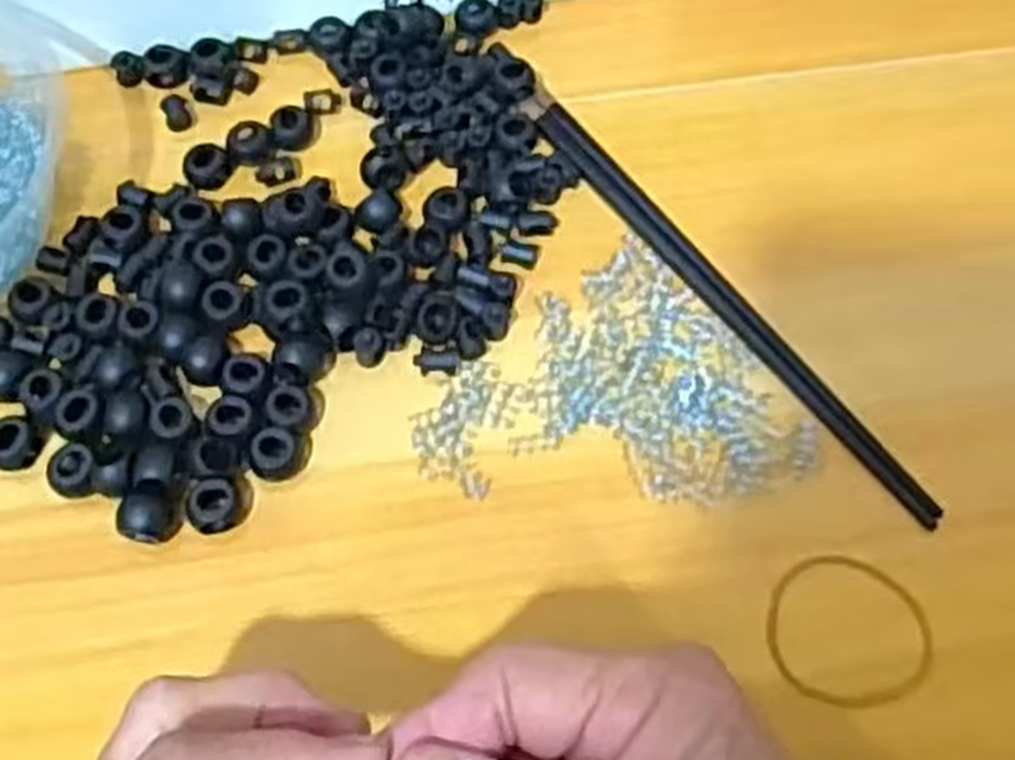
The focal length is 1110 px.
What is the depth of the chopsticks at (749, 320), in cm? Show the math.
Endpoints: (528, 99), (937, 524)
Physical span ~ 20.9 cm
Span in the image = sqrt((937 - 528)**2 + (524 - 99)**2) = 590 px
Distance from the camera = focal length * physical span / span in the image = 1110 * 20.9 / 590 = 39.3 cm
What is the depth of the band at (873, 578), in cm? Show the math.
Endpoints: (765, 631), (932, 631)
Physical span ~ 5.1 cm
Span in the image = 932 - 765 = 167 px
Distance from the camera = focal length * physical span / span in the image = 1110 * 5.1 / 167 = 33.9 cm
